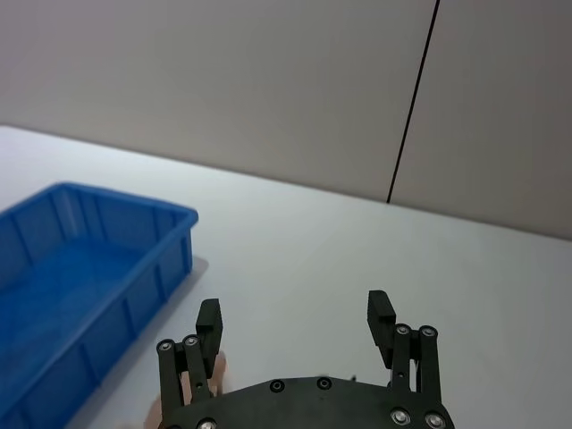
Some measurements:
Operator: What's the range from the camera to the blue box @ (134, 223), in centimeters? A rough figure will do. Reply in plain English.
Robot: Relative to the camera, the blue box @ (134, 223) sits at a depth of 39cm.
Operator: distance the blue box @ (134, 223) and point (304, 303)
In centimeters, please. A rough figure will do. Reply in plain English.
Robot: The vector from the blue box @ (134, 223) to point (304, 303) has a length of 21cm.
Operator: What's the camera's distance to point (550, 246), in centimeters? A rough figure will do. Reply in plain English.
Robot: The image puts point (550, 246) at a depth of 49cm.
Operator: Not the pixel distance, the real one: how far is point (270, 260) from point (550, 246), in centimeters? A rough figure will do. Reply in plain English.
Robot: The 3D distance between point (270, 260) and point (550, 246) comes to 39cm.
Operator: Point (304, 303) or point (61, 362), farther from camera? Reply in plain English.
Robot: In this photo, of point (304, 303) and point (61, 362), the more distant one is point (304, 303).
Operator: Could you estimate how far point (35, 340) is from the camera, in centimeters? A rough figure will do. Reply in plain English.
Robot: By my estimate, point (35, 340) is 30cm from the camera.
